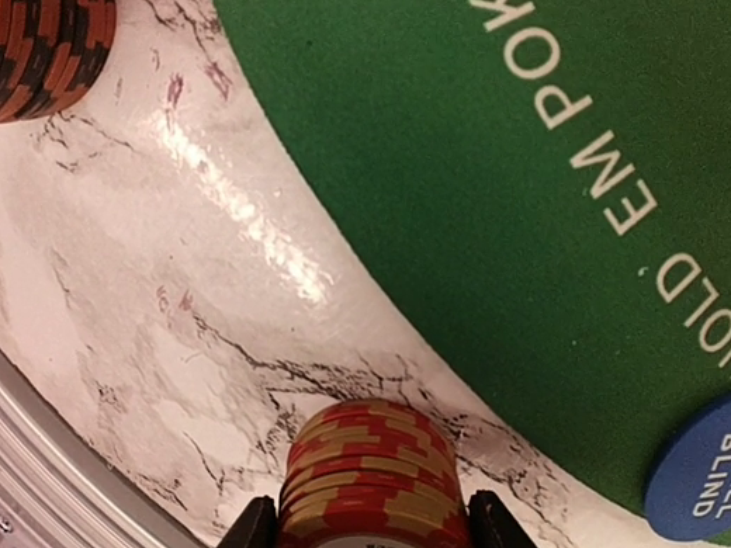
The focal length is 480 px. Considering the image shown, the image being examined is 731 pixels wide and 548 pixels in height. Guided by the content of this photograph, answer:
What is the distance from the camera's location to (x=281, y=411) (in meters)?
0.110

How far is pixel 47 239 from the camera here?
4.18 inches

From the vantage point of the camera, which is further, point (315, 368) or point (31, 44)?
point (315, 368)

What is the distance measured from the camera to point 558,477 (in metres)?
0.106

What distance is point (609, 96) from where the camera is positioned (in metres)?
0.078

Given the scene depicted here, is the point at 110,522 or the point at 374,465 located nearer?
the point at 374,465

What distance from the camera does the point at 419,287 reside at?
0.094m

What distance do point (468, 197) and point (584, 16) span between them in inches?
1.62

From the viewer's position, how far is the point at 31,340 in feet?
0.386

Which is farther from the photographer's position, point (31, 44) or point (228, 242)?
point (228, 242)

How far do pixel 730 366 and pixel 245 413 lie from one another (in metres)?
0.116

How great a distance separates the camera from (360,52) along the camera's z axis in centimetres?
8.2

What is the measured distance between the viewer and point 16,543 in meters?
0.162

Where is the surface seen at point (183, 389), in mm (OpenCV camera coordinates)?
(-45, 29, 113)

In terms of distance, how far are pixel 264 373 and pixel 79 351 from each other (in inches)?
2.18

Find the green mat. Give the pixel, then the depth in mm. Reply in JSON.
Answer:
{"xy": [492, 152], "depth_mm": 84}

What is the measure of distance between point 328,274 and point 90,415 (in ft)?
0.285

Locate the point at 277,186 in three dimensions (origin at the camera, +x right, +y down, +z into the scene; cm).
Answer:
(-1.7, -1.7, 9.4)
